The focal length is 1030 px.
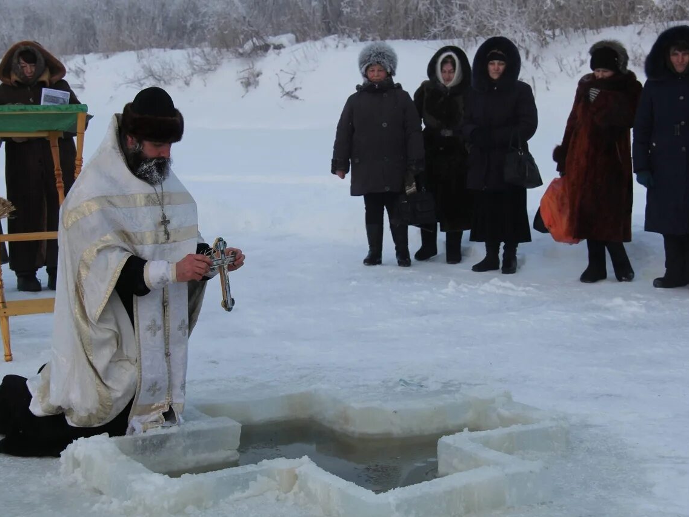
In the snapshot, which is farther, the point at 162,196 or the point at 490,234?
the point at 490,234

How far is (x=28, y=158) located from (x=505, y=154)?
11.4 feet

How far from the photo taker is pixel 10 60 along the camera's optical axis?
7024mm

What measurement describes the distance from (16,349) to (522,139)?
3984mm

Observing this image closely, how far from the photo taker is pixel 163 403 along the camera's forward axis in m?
3.95

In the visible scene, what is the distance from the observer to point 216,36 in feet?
62.1

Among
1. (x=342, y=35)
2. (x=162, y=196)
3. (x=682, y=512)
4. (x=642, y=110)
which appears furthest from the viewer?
(x=342, y=35)

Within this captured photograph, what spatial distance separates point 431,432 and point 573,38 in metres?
11.7

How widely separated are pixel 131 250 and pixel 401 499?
55.9 inches

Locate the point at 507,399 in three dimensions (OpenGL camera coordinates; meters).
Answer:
(0.68, -0.59, -4.32)

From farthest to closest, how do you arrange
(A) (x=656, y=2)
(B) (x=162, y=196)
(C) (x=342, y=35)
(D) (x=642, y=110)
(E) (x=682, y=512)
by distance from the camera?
1. (C) (x=342, y=35)
2. (A) (x=656, y=2)
3. (D) (x=642, y=110)
4. (B) (x=162, y=196)
5. (E) (x=682, y=512)

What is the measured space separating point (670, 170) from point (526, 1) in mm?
9420

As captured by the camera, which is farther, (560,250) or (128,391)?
(560,250)

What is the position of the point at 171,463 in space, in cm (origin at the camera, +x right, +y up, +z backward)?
(-65, -77, -384)

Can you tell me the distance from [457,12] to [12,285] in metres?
10.1

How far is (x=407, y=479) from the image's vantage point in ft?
12.4

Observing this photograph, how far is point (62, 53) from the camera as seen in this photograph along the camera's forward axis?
72.4 ft

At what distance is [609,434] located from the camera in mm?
4126

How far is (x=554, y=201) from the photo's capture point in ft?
24.9

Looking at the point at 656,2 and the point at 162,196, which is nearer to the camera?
the point at 162,196

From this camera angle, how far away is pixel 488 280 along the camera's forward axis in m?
7.45

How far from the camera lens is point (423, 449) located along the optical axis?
13.4ft

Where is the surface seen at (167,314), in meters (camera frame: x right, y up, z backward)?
(-0.68, -0.22, -3.96)
